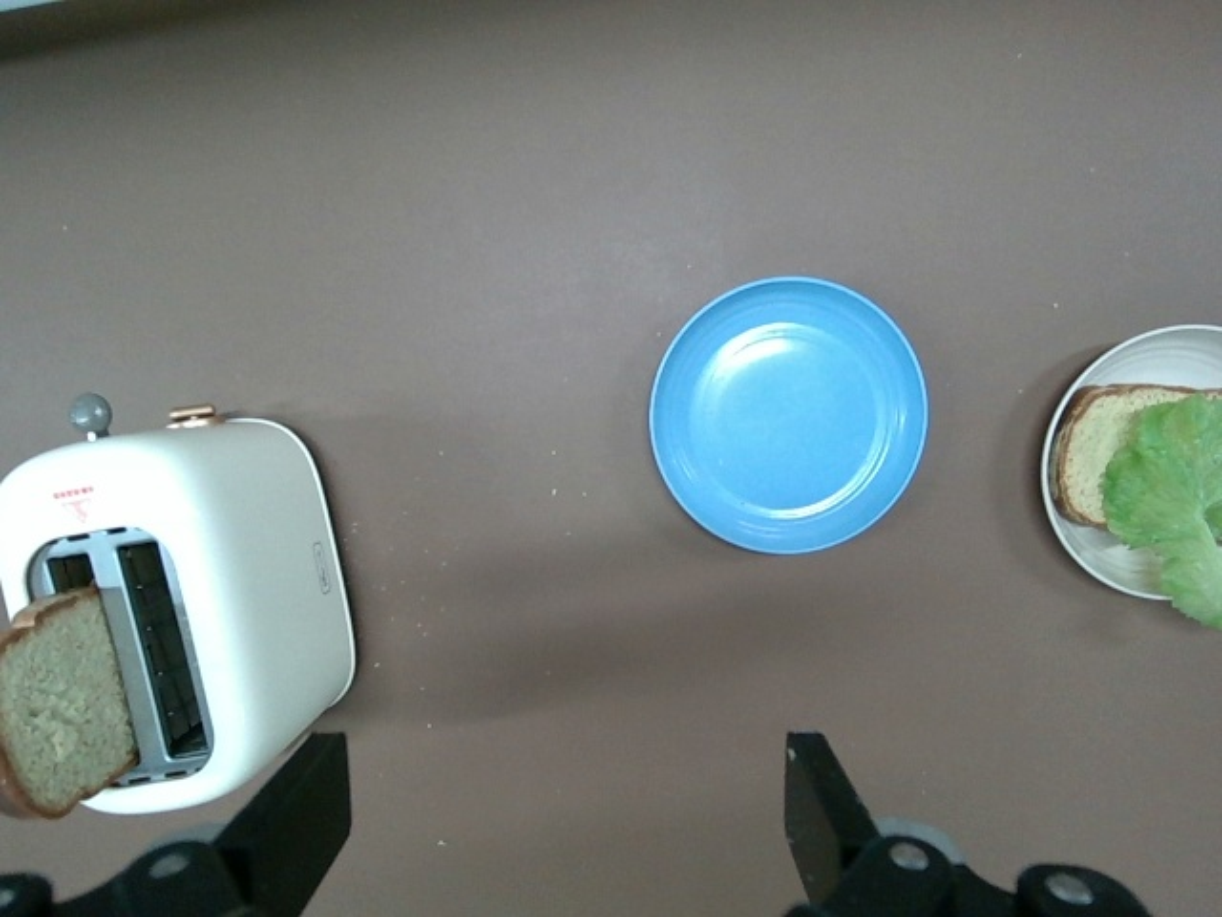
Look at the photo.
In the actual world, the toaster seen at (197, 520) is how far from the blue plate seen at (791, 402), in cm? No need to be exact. Roughly 39cm in a straight line.
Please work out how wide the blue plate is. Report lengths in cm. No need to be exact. About 20cm across.
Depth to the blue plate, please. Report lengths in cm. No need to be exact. Around 54cm.
